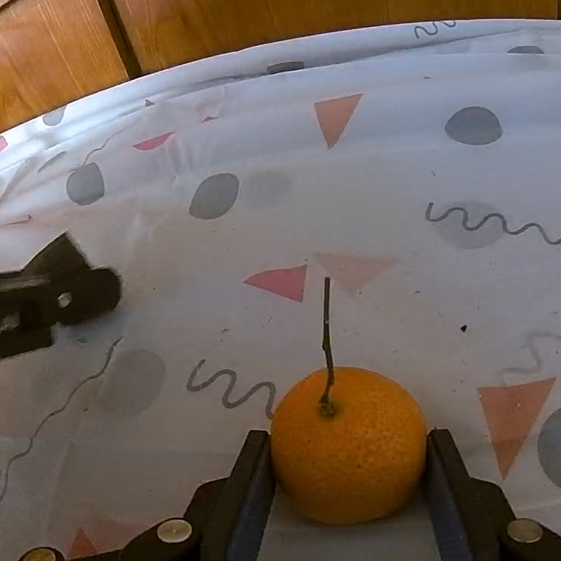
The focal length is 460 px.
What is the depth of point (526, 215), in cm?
18.0
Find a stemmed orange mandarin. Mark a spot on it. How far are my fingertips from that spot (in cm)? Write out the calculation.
Where the fingertips would meet: at (351, 446), depth: about 12.9 cm
Stemmed orange mandarin: at (347, 445), depth: about 9.8 cm
Ahead = object depth - fingertip depth = 9.8 - 12.9 = -3.1 cm
Right of the fingertips: about -0.1 cm
Down from the fingertips: about -0.9 cm
Total distance = sqrt(ahead^2 + right^2 + down^2) = sqrt((-3.1)^2 + (-0.1)^2 + (-0.9)^2) = 3.2 cm
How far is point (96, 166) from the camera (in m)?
0.245
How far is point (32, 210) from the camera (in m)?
0.256
